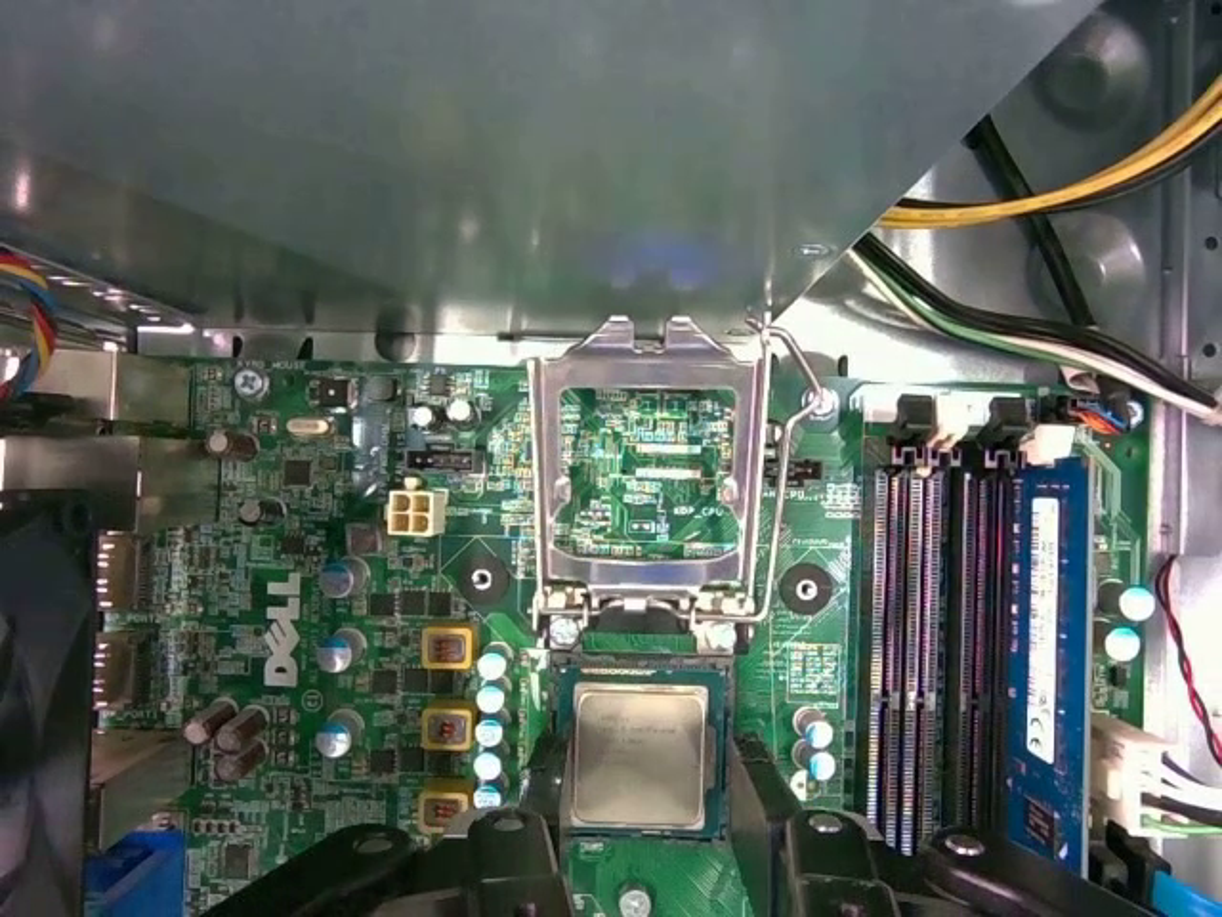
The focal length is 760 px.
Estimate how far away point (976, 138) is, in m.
0.187
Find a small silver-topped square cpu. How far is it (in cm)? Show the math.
Pixel: (642, 734)
Opposite edges: (638, 827), (641, 684)
Apparent span = √((641 - 638)² + (827 - 684)²) = 143 px
Physical span ≈ 3.2 cm
Depth = focal length × physical span / apparent span = 760 × 3.2 / 143 = 17.0 cm
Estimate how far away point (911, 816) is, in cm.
17.2
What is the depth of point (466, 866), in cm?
9.8
